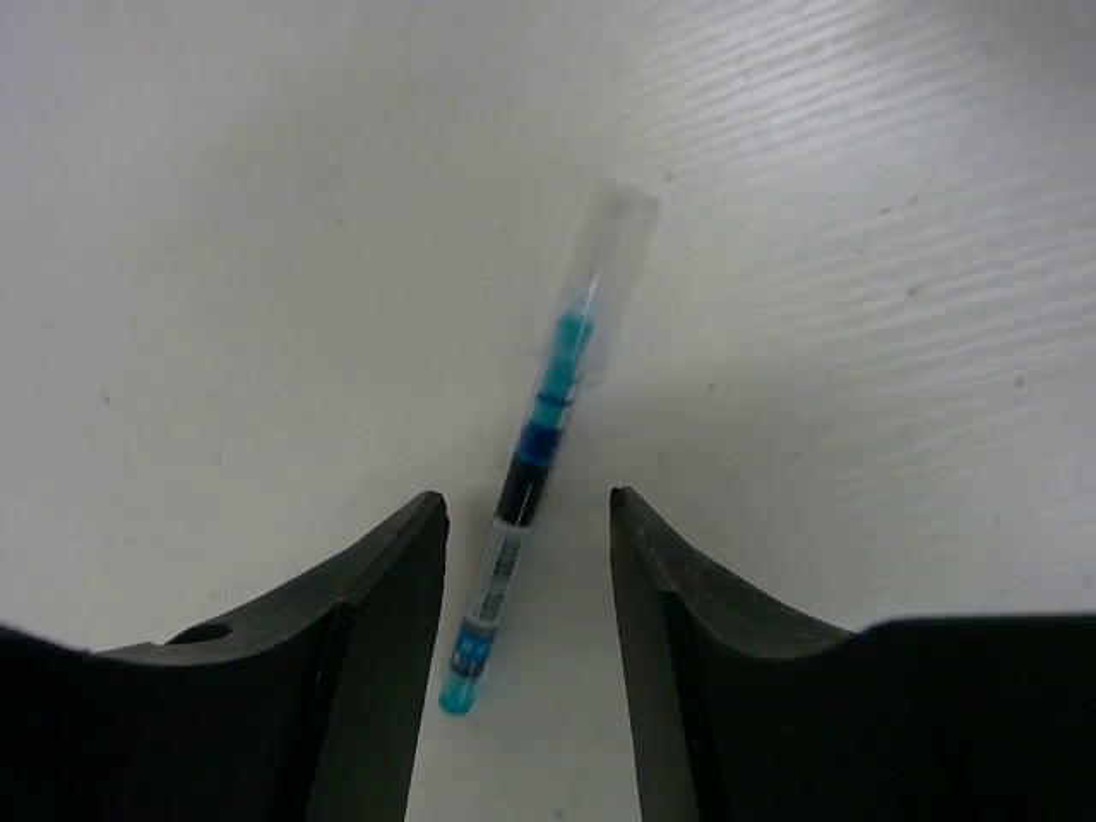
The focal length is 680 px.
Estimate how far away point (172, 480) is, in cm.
19.8
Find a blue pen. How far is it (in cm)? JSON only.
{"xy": [584, 300], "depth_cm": 15.7}
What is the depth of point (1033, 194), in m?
0.131
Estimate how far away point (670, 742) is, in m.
0.066
